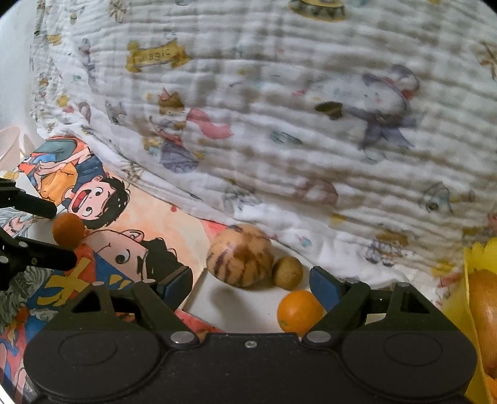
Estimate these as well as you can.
Question: What's the grasp width for the small brown fruit at [287, 272] (meters)? Digits only.
Answer: 0.026

Question: what is distance between the small orange fruit at [299, 311] and the striped tan melon at [240, 255]
(Unit: meters) Digits only.
Answer: 0.058

